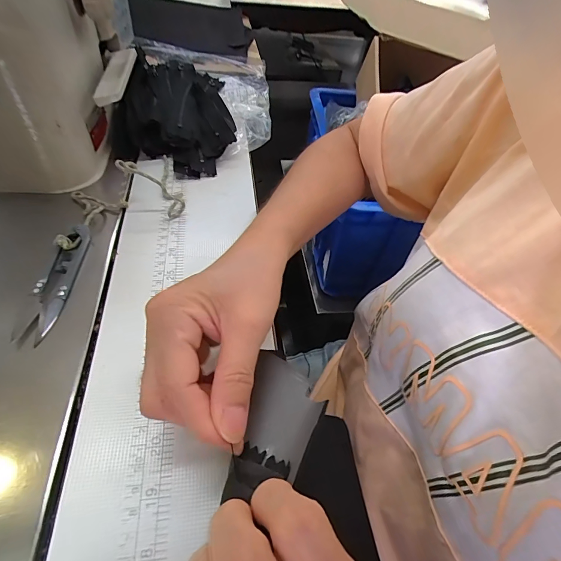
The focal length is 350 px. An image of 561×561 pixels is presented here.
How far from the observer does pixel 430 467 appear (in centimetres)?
19.1

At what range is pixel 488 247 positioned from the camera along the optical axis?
17.8 centimetres

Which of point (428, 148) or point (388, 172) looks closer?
point (428, 148)

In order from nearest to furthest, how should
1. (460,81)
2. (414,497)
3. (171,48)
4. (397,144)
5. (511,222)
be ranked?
1. (511,222)
2. (414,497)
3. (460,81)
4. (397,144)
5. (171,48)

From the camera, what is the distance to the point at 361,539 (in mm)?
231

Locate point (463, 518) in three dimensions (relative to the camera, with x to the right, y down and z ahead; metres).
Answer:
(0.085, 0.110, 0.163)

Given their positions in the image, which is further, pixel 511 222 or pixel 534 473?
pixel 511 222

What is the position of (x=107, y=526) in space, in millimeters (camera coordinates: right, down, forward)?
(-85, 120, 170)

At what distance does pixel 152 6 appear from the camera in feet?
1.855

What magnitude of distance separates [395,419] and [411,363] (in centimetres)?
5.4

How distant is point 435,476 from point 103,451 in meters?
0.180

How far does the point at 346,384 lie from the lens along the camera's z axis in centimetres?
31.4

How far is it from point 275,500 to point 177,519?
86 millimetres

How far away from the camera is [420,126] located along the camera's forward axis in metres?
0.263

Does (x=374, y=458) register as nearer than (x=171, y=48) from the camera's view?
Yes

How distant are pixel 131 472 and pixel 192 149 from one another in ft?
1.004

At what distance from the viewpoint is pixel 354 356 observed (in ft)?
1.021

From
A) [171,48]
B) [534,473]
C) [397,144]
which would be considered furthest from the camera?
[171,48]

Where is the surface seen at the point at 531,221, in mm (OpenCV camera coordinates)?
(120, -28, 169)

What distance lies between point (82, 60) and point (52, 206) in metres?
0.135

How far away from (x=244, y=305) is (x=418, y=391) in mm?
111

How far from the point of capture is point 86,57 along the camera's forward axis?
323mm

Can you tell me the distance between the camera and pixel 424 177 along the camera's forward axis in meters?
0.263
